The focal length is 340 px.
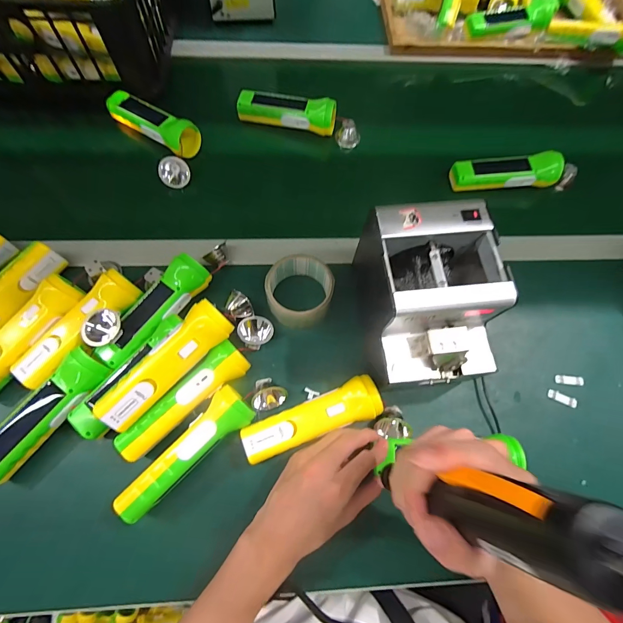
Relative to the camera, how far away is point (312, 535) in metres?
0.316

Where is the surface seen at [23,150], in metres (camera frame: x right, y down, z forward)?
(-0.630, -0.349, 0.746)

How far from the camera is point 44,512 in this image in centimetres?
37.5

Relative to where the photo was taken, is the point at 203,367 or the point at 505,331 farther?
the point at 505,331

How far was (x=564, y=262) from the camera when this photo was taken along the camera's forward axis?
59.4 centimetres

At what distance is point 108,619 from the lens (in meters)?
0.783

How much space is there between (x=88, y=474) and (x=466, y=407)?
0.462 metres

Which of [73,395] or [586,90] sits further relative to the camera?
[586,90]

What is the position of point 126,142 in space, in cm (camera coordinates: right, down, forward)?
(-38.9, -35.4, 71.7)

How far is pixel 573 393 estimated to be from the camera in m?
0.435

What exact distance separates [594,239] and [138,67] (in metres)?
0.786

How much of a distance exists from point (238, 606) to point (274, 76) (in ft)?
3.157

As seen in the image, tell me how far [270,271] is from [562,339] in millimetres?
415

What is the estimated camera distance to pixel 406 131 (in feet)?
3.160

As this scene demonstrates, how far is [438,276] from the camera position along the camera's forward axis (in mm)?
347

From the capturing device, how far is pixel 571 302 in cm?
50.4

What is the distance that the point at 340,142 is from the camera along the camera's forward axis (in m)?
0.594

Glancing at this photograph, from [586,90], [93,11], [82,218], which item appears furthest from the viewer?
[82,218]

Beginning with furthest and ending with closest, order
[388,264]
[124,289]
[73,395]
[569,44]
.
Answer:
[569,44], [124,289], [73,395], [388,264]

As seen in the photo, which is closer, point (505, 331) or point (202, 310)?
point (202, 310)

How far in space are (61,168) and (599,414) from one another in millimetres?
1150

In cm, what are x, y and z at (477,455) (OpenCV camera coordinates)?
(10.0, 8.7, 19.8)

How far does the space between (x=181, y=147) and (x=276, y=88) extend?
0.415 m
